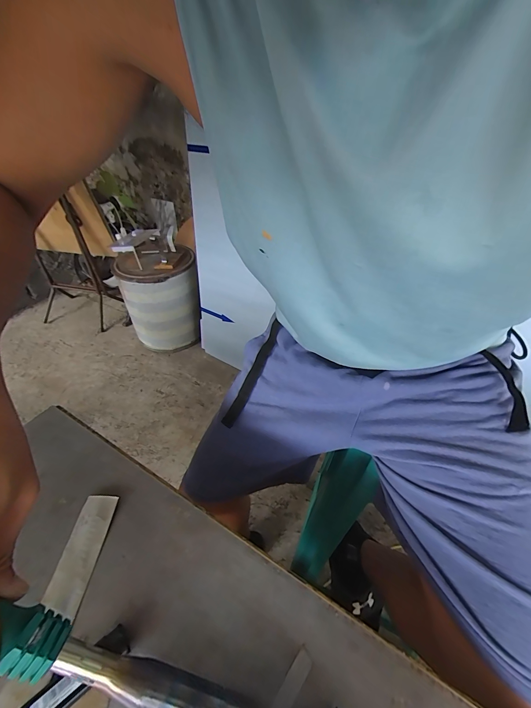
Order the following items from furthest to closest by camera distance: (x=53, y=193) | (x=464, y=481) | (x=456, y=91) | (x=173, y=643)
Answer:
(x=464, y=481)
(x=53, y=193)
(x=173, y=643)
(x=456, y=91)

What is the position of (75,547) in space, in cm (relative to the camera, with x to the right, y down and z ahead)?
(-19.8, 20.2, 31.7)

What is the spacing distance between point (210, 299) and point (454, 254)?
135.7 cm

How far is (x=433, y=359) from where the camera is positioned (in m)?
0.348

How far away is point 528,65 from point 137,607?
17.94 inches

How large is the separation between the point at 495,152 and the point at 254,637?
0.389 m

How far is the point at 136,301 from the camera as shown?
1521mm

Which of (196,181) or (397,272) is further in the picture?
(196,181)

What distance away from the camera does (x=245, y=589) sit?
11.32 inches

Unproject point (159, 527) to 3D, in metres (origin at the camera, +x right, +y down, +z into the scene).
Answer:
(-0.116, 0.190, 0.332)

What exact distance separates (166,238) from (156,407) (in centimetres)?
87.6

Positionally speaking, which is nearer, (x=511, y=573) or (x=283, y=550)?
(x=511, y=573)

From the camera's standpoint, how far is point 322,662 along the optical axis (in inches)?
9.96

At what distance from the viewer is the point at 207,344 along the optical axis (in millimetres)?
1660

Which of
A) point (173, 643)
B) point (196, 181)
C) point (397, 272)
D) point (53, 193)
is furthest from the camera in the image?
point (196, 181)

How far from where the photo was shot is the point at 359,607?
667 millimetres

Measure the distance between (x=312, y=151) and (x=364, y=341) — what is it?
0.204 metres

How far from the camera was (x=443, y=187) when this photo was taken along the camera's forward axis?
177mm

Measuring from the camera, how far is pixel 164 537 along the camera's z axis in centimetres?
32.5

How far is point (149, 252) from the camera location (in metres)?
1.593

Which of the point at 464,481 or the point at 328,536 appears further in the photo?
the point at 328,536

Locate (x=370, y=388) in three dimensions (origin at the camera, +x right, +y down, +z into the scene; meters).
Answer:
(0.136, 0.044, 0.395)

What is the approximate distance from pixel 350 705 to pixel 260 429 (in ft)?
1.015
